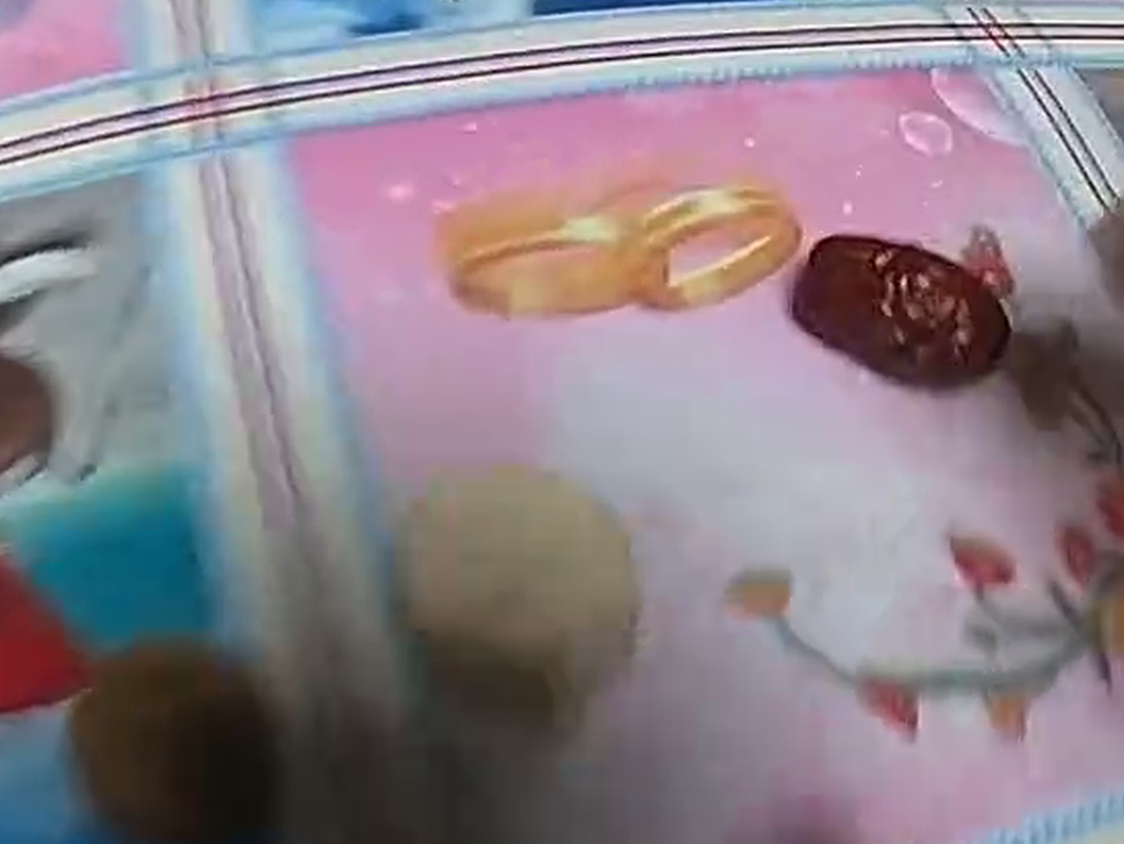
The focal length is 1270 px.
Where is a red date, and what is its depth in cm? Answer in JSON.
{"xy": [900, 306], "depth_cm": 16.3}
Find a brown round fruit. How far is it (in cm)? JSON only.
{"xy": [174, 750], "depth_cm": 12.1}
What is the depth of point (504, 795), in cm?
13.9
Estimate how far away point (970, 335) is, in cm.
16.3
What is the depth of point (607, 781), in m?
0.141
